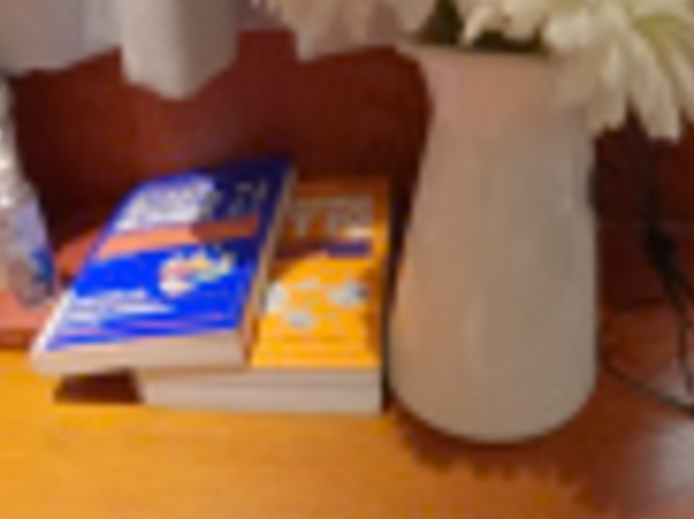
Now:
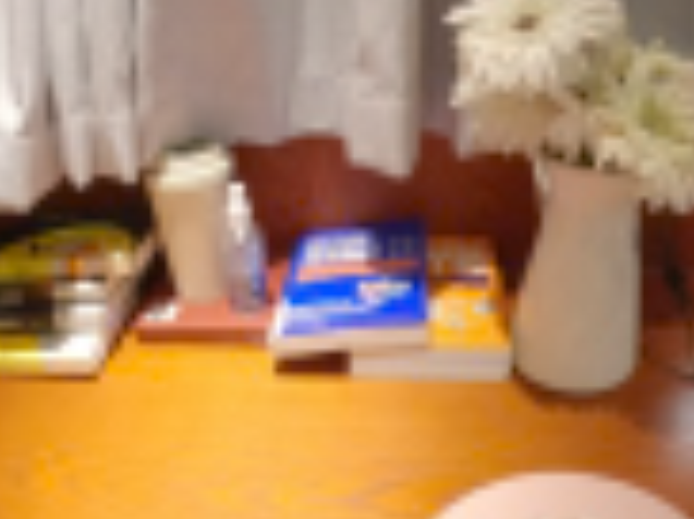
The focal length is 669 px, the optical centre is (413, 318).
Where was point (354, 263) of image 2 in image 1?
[177, 228]
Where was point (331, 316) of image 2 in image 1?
[115, 315]
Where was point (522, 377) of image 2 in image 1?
[402, 411]
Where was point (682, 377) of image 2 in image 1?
[669, 408]
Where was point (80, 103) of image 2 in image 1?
out of view
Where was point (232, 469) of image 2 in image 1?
out of view
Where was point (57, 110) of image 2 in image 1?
out of view
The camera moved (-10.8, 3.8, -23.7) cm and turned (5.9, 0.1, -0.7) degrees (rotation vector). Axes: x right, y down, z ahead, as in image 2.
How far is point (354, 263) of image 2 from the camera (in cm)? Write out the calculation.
In image 1: (177, 228)
Lens distortion: too large to triangulate
Estimated depth ≈ 69.4 cm
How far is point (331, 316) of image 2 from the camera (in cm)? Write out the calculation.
In image 1: (115, 315)
Lens distortion: too large to triangulate
Estimated depth ≈ 61.4 cm
